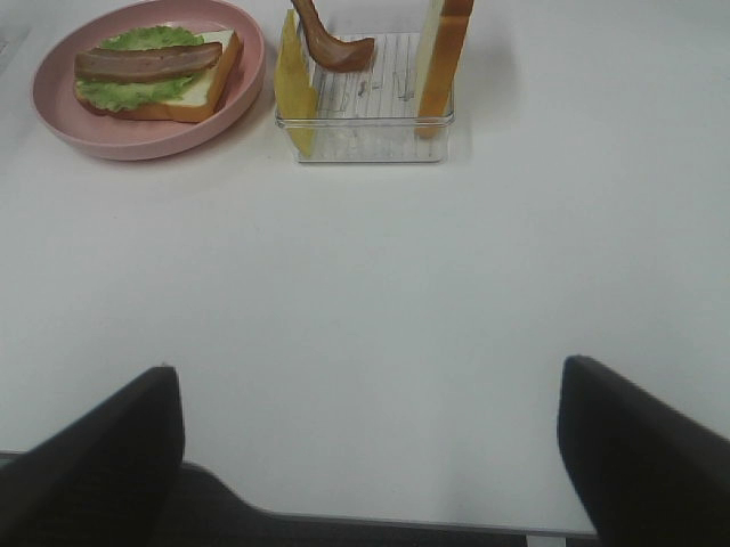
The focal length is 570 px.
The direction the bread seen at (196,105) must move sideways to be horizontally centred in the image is right.
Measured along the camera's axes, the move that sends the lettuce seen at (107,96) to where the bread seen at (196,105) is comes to 7.7 centimeters to the right, 1.0 centimeters down and 1.2 centimeters back.
